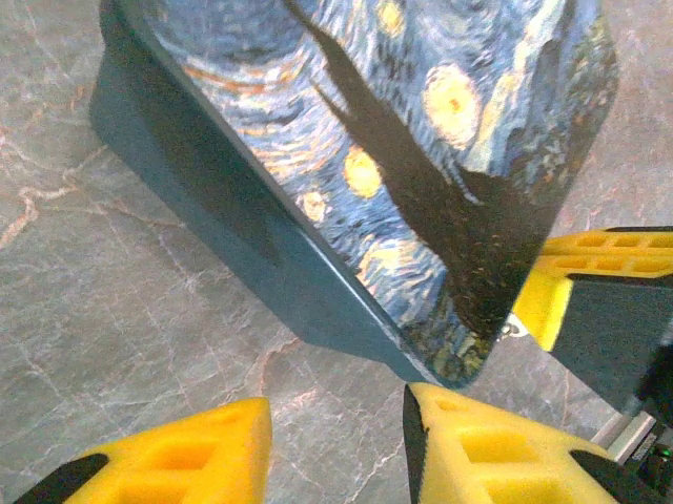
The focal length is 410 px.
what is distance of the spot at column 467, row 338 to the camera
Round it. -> ~0.11 metres
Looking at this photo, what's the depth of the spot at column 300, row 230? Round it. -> ~0.09 metres
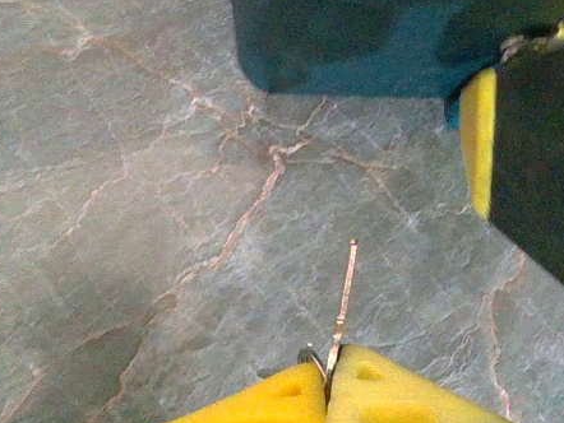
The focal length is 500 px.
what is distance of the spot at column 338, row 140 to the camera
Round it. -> ~0.17 metres
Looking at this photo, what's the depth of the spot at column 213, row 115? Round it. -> ~0.16 metres
